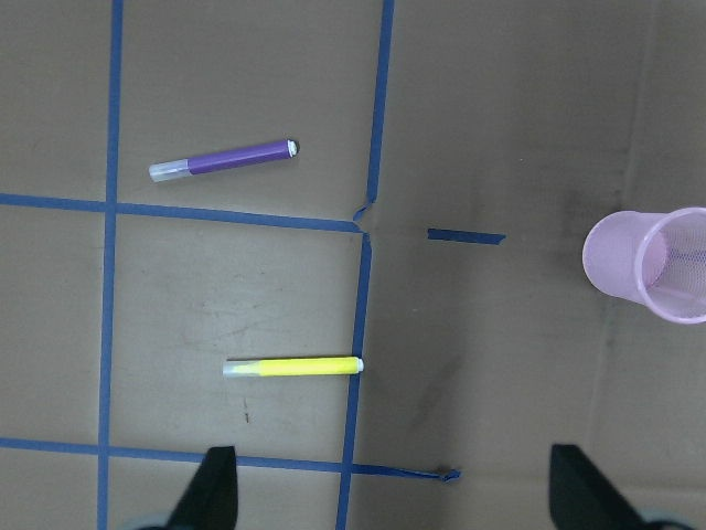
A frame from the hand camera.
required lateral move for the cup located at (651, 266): right
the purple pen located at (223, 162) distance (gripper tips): 0.36 metres
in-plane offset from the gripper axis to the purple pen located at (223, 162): 0.13 metres to the left, 0.12 metres up
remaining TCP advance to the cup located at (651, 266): 0.32 metres
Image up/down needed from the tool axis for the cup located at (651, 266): up
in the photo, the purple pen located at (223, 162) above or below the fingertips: above
